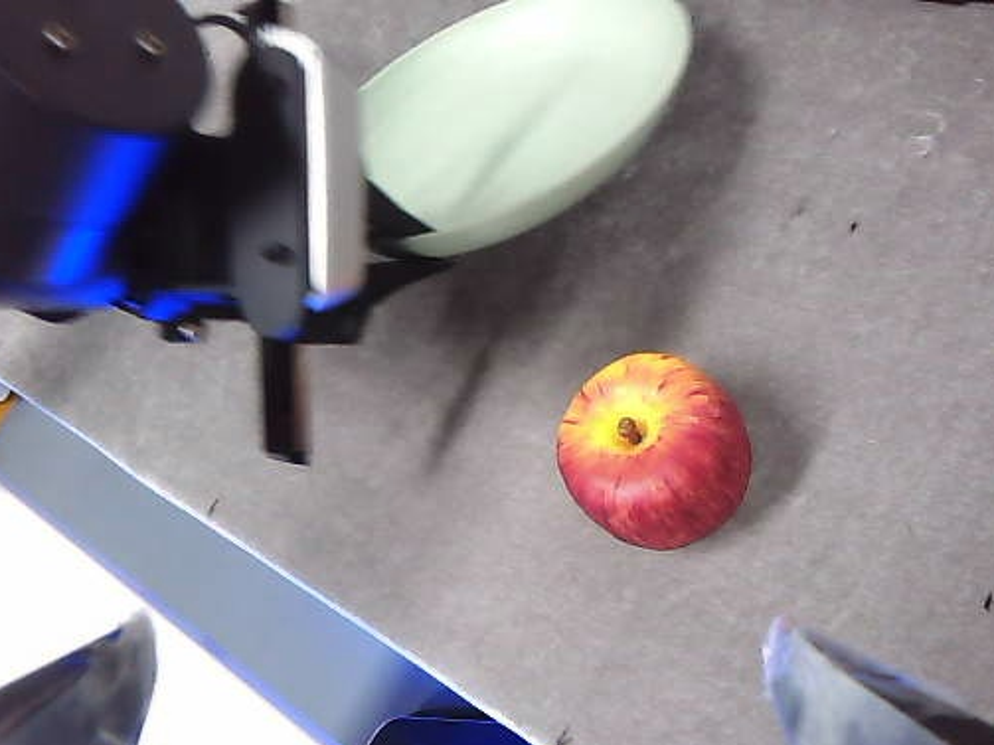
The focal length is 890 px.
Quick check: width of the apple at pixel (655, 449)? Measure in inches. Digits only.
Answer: 3
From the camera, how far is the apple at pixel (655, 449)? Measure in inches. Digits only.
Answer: 12
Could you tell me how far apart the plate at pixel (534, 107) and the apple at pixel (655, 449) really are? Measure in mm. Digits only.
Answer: 188
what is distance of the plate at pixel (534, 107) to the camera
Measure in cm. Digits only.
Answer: 41
